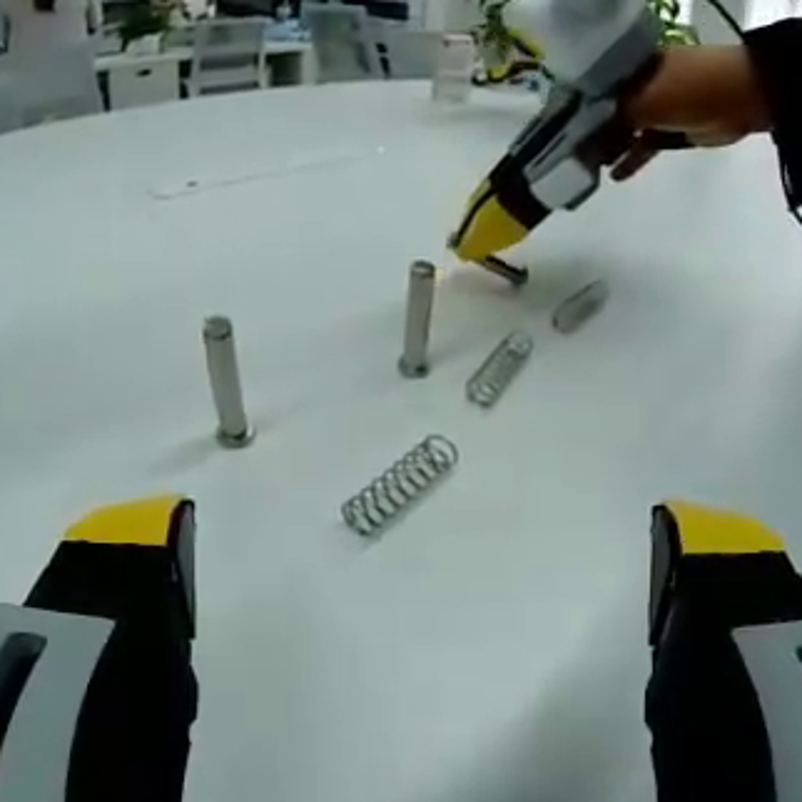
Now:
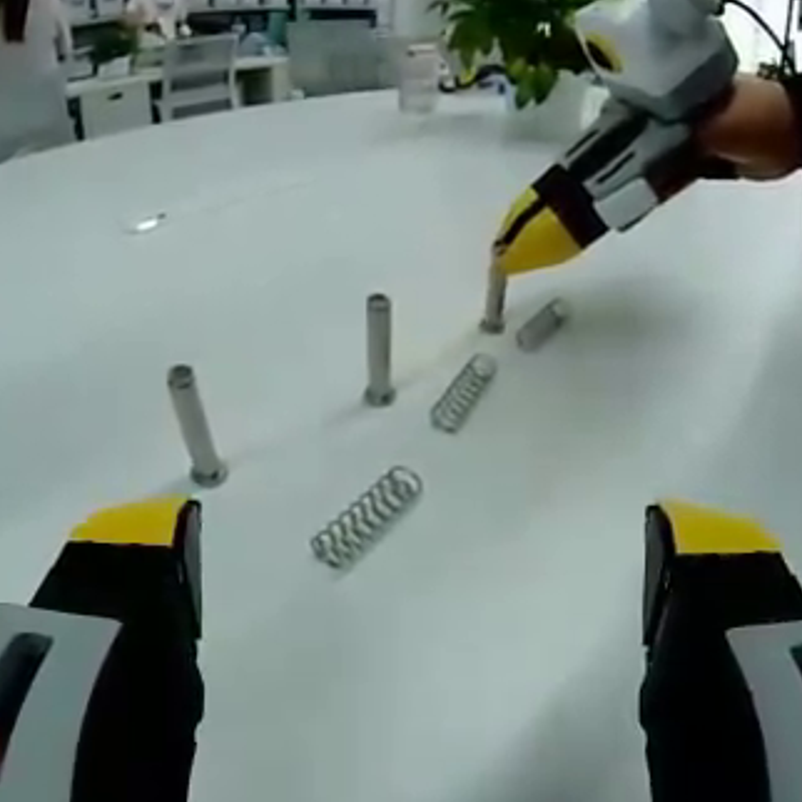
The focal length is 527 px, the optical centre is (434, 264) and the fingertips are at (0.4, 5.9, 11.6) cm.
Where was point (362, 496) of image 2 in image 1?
[396, 464]
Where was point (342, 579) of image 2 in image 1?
[371, 548]
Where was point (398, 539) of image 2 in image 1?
[430, 510]
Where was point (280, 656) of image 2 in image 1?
[303, 627]
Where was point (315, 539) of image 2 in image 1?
[346, 505]
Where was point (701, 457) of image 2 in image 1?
[729, 450]
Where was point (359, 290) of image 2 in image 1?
[394, 263]
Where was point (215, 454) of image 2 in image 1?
[243, 414]
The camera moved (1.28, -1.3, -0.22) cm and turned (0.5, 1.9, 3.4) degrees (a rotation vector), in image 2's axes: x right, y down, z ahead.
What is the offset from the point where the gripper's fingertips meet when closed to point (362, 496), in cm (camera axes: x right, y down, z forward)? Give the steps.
In image 1: (396, 464)
Lens distortion: too large to triangulate
Depth by eye ≈ 19.8 cm
Right of the camera ≈ -2.9 cm
Down from the camera ≈ 9.5 cm
From the fingertips = (right, down, depth) − fingertips = (-2.9, 9.5, 19.8) − (0.4, 5.9, 11.6) = (-3.3, 3.6, 8.2) cm
Between the fingers? no
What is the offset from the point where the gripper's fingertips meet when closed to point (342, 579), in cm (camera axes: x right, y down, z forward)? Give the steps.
In image 1: (371, 548)
Lens distortion: too large to triangulate
Depth by eye ≈ 16.9 cm
Right of the camera ≈ -3.4 cm
Down from the camera ≈ 11.7 cm
From the fingertips = (right, down, depth) − fingertips = (-3.4, 11.7, 16.9) − (0.4, 5.9, 11.6) = (-3.8, 5.8, 5.3) cm
Between the fingers? no
